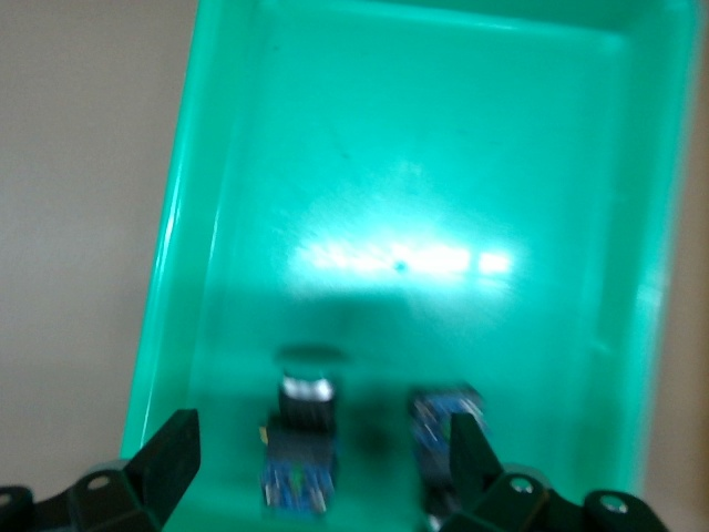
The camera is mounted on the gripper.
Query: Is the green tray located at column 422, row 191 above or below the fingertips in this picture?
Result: Above.
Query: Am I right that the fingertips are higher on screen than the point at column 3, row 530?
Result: Yes.
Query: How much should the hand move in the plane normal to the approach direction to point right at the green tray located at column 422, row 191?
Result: Right by 4.8 cm, then up by 9.3 cm.
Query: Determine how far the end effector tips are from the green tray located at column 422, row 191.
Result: 13.4 cm.
